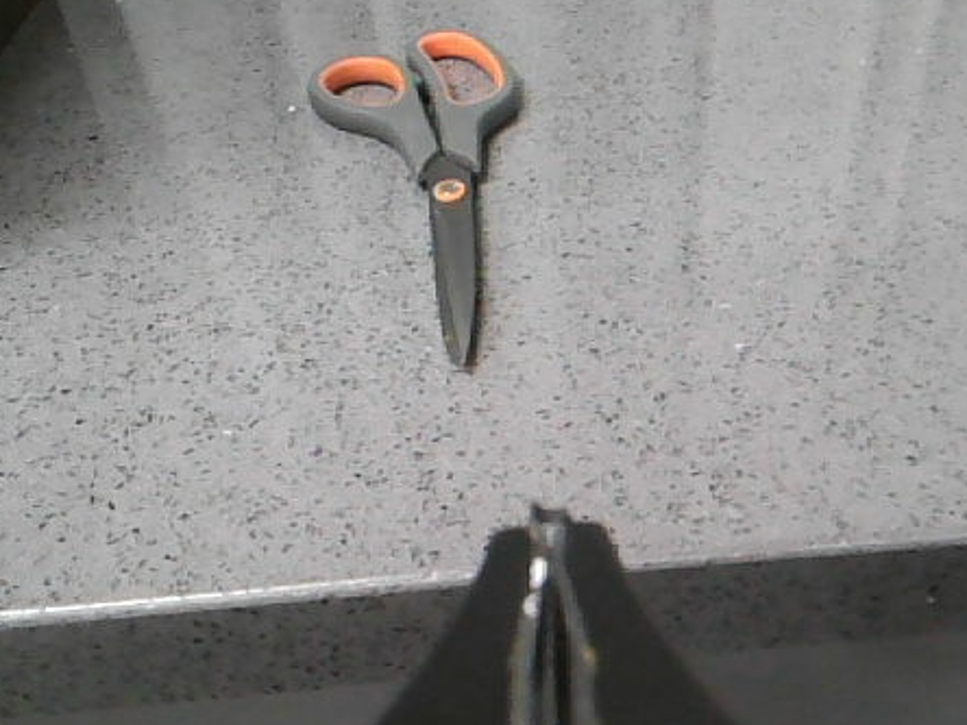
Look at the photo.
how much to nudge the hand left or right for the scissors at (423, 112)
Tell me briefly. Probably 4.4 centimeters left.
remaining end effector advance to the scissors at (423, 112)? Tell me briefly. 30.7 centimeters ahead.
